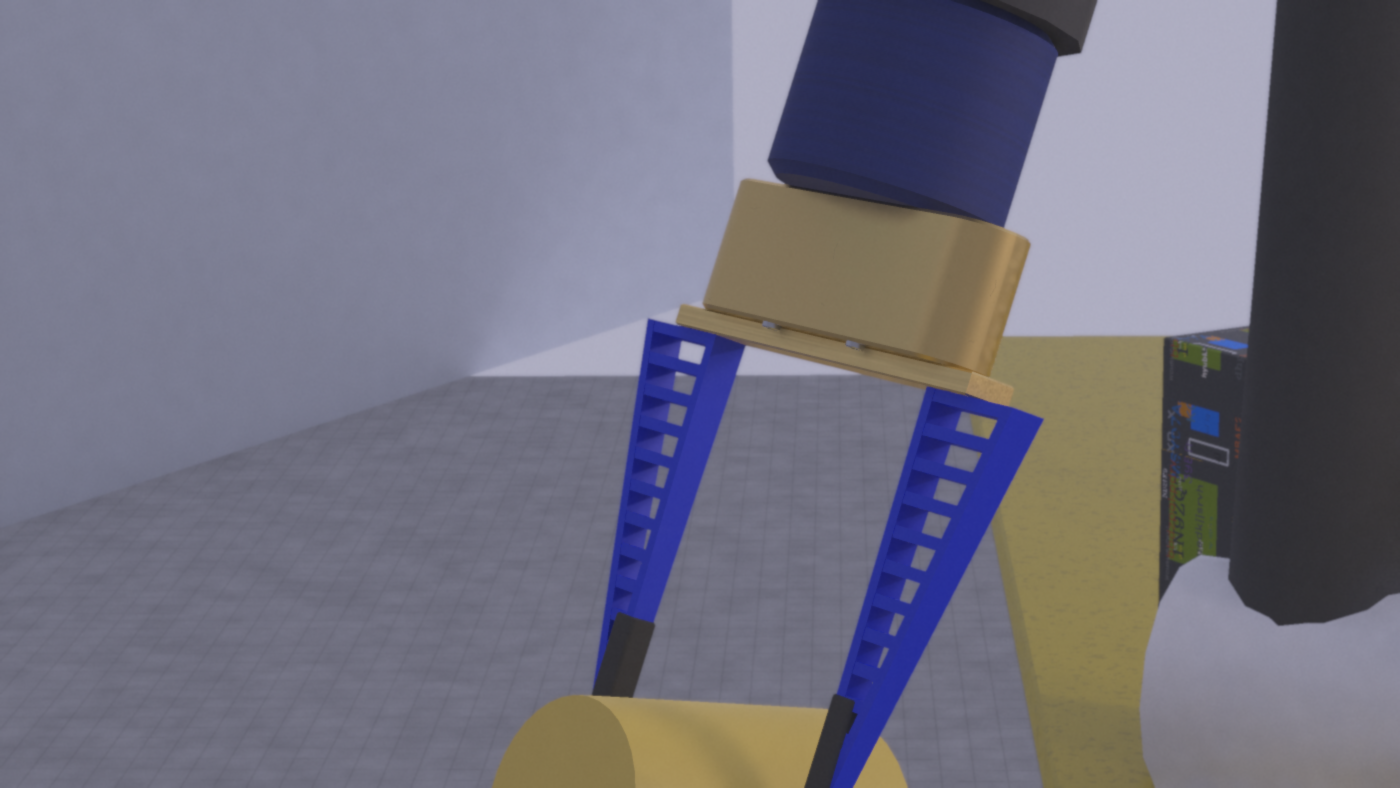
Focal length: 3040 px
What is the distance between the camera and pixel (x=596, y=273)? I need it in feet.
19.5 ft

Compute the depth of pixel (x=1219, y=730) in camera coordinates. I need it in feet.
3.8 ft

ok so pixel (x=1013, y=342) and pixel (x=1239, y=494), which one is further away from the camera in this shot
Pixel (x=1013, y=342)

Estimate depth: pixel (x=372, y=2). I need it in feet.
17.2 ft

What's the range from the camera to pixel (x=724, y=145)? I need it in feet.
20.8 ft

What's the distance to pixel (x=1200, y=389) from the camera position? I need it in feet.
4.5 ft

